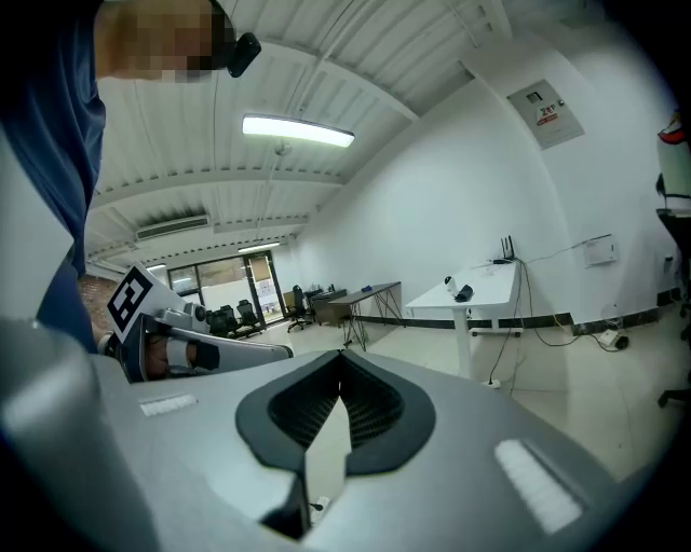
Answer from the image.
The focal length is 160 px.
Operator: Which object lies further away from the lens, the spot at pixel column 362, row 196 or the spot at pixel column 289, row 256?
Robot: spot at pixel column 289, row 256
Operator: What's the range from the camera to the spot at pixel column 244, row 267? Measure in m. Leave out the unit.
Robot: 4.52
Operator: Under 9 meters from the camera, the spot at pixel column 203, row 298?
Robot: yes
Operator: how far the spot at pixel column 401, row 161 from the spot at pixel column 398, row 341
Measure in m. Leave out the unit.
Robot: 2.39
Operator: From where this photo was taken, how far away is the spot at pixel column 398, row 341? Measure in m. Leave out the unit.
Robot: 1.98
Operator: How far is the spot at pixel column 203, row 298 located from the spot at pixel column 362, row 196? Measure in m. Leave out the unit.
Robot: 4.91
